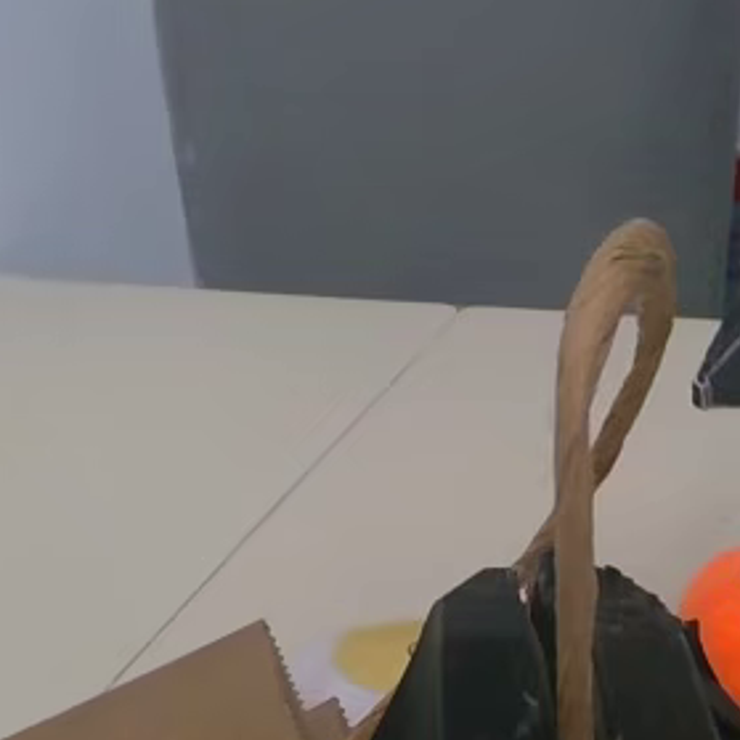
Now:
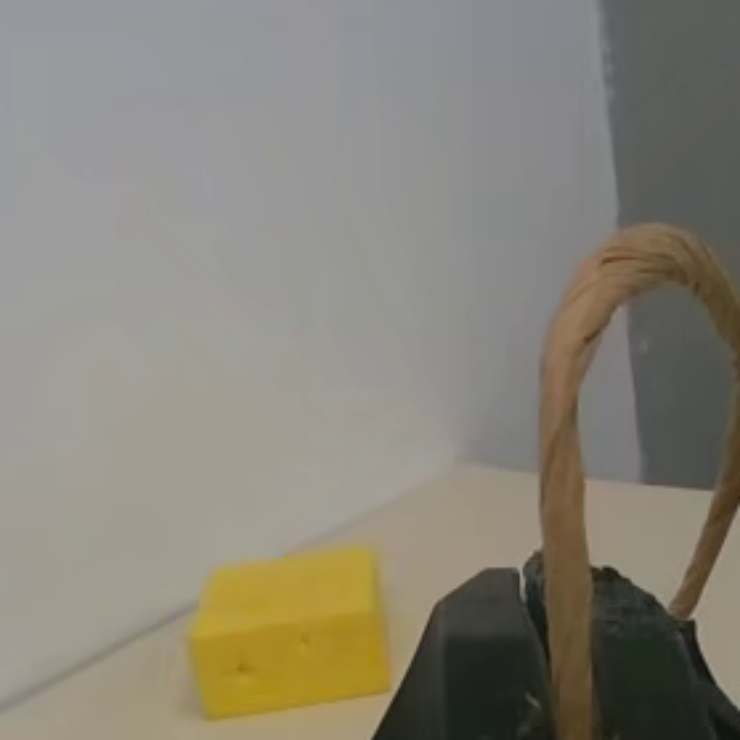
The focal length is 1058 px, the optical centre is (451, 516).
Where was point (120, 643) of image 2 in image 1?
out of view
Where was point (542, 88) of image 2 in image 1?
out of view
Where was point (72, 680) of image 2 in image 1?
out of view
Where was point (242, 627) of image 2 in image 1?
out of view
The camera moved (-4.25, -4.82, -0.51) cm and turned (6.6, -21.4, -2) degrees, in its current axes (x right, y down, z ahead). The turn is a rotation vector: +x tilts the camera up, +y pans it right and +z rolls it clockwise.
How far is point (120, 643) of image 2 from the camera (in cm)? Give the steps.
Same point in image 1: out of view, so can't triangulate
Estimated depth ≈ 65.3 cm
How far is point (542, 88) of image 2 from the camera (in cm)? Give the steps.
Same point in image 1: out of view, so can't triangulate
Estimated depth ≈ 86.8 cm
